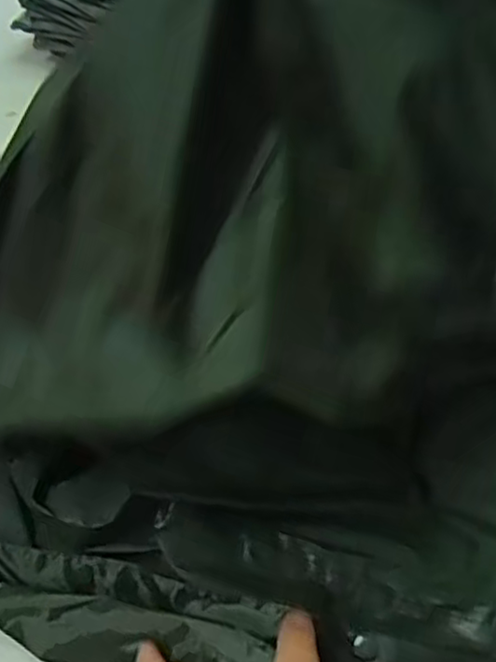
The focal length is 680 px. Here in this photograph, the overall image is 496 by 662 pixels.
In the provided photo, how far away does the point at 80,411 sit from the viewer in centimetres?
38.3

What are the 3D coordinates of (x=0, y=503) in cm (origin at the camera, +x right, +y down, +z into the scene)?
(-19.0, 13.1, 51.7)

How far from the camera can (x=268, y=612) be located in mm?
421

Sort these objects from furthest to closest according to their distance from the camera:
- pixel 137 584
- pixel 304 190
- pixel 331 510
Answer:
pixel 331 510
pixel 137 584
pixel 304 190

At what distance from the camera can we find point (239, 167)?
13.98 inches

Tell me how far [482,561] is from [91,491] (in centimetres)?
26.1

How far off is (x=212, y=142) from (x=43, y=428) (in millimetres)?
190

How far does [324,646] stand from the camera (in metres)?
0.407

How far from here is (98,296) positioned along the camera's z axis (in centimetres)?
39.3

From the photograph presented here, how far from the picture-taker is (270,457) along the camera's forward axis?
51.5 centimetres

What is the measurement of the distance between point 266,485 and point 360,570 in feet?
0.279

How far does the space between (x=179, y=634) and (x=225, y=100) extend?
299 millimetres

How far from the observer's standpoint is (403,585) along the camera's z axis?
47.3 centimetres

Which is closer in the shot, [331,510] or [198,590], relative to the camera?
[198,590]

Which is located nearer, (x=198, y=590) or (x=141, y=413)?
(x=141, y=413)

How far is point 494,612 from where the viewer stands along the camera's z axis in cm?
43.7

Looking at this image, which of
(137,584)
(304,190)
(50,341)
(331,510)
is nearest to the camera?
(304,190)

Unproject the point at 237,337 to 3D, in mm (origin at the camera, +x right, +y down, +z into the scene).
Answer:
(-6, 3, 344)

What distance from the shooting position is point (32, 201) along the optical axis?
15.50 inches

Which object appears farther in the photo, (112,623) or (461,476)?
(461,476)

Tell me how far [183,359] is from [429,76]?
0.612 feet

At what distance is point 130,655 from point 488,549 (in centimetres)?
23.2

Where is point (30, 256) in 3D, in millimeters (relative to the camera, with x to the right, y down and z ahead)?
(-132, -45, 402)
